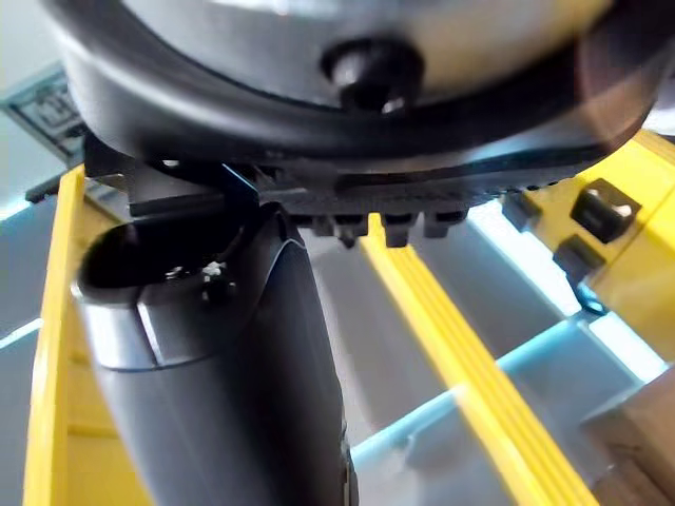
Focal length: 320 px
- depth reading for the spot at (386, 26) (cm): 4.5
- lens-to-spot at (546, 166) distance (cm): 6.8
- the spot at (164, 99) distance from lens (cm): 5.0
- Euclidean the spot at (468, 115)–the spot at (164, 99) (cm): 5.0
- line length the spot at (386, 26) to the spot at (392, 137) (cm): 1.7
